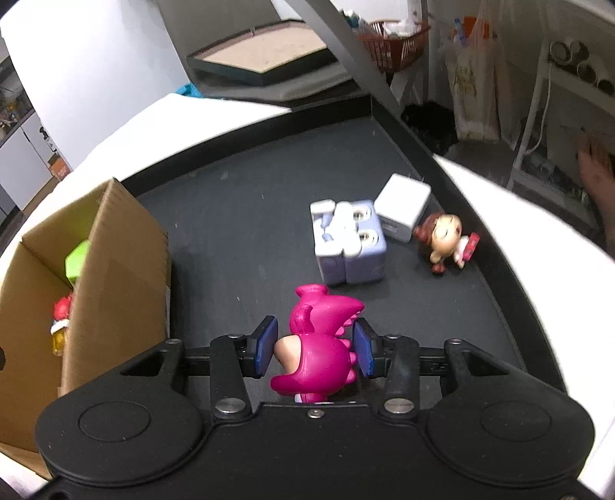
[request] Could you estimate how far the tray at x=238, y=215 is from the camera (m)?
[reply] approximately 0.265 meters
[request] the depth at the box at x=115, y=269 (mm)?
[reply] approximately 145 millimeters
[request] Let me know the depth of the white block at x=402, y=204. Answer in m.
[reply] approximately 0.215 meters
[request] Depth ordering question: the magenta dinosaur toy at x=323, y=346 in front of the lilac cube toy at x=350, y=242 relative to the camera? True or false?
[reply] true
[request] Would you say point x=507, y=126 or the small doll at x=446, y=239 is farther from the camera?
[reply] point x=507, y=126
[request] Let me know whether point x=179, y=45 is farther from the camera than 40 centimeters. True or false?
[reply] true
